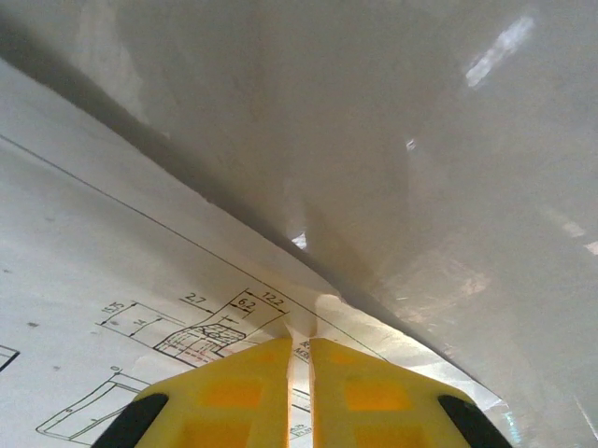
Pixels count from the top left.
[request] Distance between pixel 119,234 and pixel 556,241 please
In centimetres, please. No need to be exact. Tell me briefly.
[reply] The 3D distance between pixel 119,234 and pixel 556,241 comes to 8 cm.
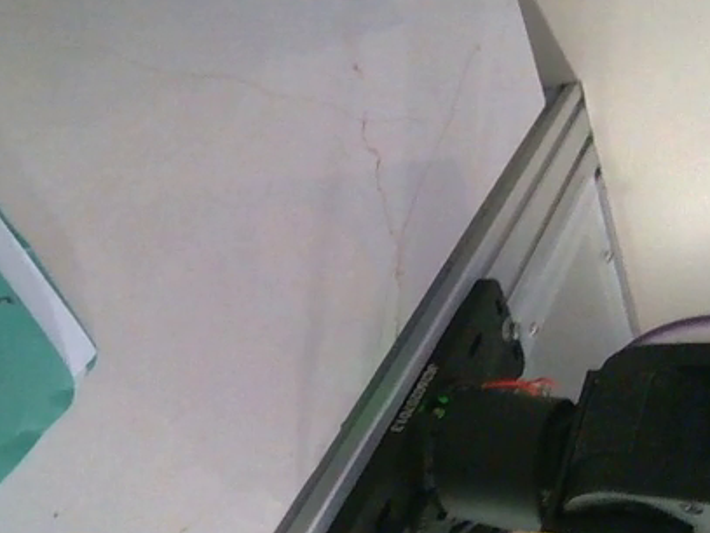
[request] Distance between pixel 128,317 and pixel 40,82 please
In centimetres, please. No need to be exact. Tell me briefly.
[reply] The 3D distance between pixel 128,317 and pixel 40,82 comes to 7 cm.
